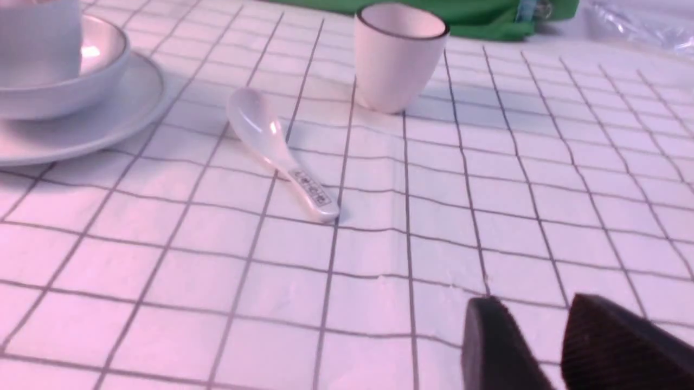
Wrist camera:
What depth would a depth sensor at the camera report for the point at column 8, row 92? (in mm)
296

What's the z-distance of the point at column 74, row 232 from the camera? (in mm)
286

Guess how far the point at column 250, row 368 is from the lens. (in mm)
238

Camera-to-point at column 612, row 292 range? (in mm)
312

